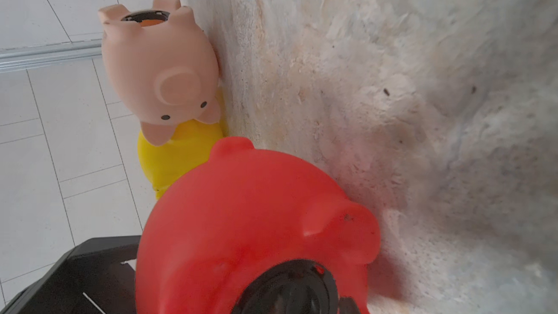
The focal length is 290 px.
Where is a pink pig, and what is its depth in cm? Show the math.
Location: (157, 49)
Edge pixels: (139, 11), (184, 121)
Apparent span = sqrt((184 - 139)^2 + (121 - 11)^2) = 119 px
Real span ≈ 11.3 cm
Distance from the camera = focal length * real span / apparent span = 290 * 11.3 / 119 = 27.5 cm
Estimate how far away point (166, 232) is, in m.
0.106
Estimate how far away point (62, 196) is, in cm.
67.4
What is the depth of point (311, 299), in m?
0.107
